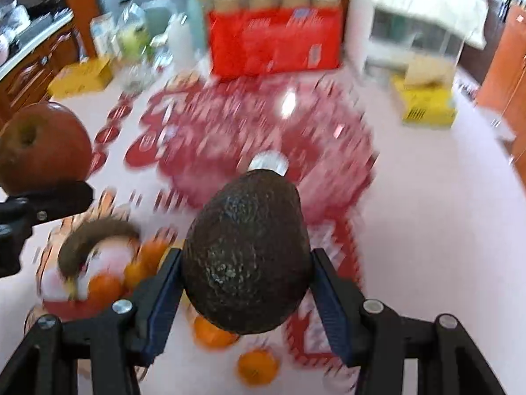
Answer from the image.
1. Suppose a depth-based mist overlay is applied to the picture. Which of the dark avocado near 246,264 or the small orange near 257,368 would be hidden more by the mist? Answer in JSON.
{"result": "the small orange"}
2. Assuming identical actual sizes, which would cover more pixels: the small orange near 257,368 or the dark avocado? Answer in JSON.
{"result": "the dark avocado"}
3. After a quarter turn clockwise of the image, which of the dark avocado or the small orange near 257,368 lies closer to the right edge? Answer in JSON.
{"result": "the dark avocado"}
